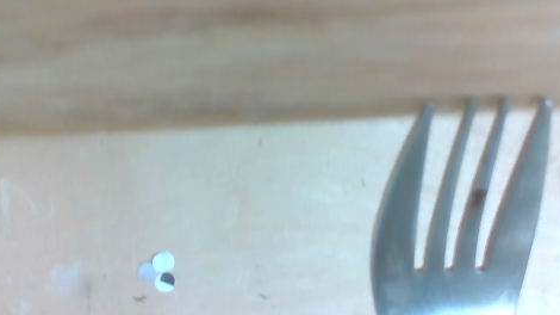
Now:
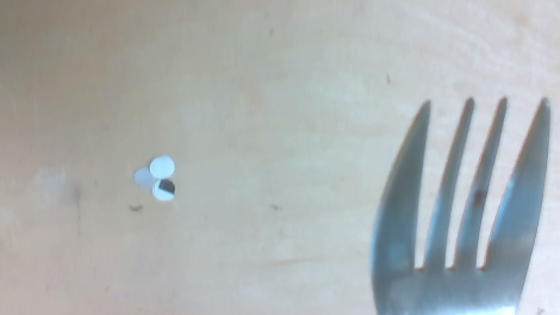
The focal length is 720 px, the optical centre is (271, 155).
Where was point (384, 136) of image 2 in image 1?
[360, 233]
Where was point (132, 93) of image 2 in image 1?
[137, 197]
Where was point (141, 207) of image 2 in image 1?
[144, 297]
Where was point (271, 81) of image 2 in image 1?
[259, 185]
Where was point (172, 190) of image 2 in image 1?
[172, 282]
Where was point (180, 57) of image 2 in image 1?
[179, 165]
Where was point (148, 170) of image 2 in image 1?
[151, 264]
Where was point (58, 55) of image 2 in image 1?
[72, 164]
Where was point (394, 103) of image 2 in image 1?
[369, 203]
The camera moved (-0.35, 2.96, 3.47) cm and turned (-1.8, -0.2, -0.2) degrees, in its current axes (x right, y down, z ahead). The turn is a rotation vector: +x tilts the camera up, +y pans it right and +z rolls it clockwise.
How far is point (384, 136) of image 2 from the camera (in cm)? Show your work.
Match in image 1: (360, 233)
Lens distortion: small
Corrected for the turn = (360, 233) rotated by (1.8, 0.2, 0.2) degrees = (362, 211)
Shift in y = 211 - 136 = 75 px
Pixels from centre = 211 - 155 = 56 px
Depth = (focal length × move down - pixels from centre × move ahead) / shift = (720 × 2.96 - 56 × 3.47) / 75 = (2131.2 - 194.32) / 75 = 1936.88 / 75 = 25.8 cm
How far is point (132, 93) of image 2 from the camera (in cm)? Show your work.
Match in image 1: (137, 197)
Lens distortion: small
Corrected for the turn = (137, 197) rotated by (1.8, 0.2, 0.2) degrees = (140, 174)
Shift in y = 174 - 93 = 81 px
Pixels from centre = 174 - 155 = 19 px
Depth = (focal length × move down - pixels from centre × move ahead) / shift = (720 × 2.96 - 19 × 3.47) / 81 = (2131.2 - 65.93) / 81 = 2065.27 / 81 = 25.5 cm
